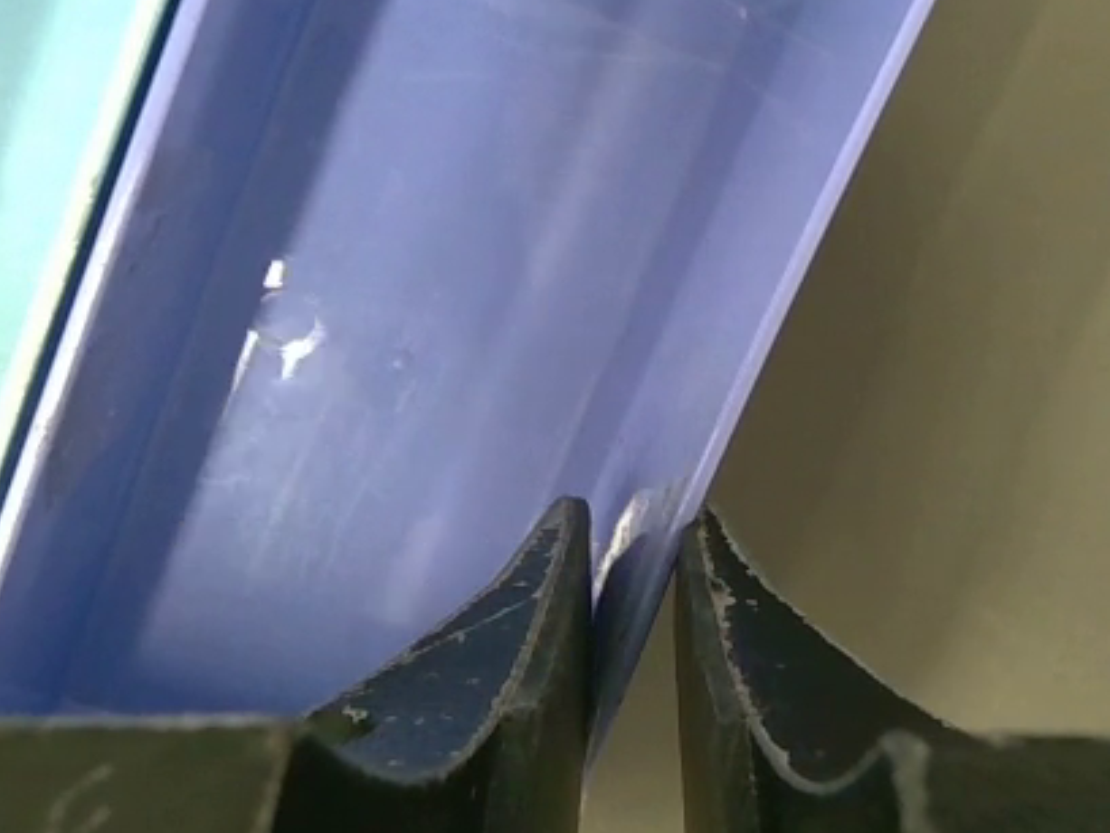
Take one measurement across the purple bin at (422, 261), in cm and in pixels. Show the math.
True size ≈ 7.4 cm
Edge pixels: (123, 163), (747, 394)
Size in pixels = √((747 - 123)² + (394 - 163)²) = 665 px
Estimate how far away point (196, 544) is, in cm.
18.4
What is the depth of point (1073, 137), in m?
0.175
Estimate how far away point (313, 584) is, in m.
0.189
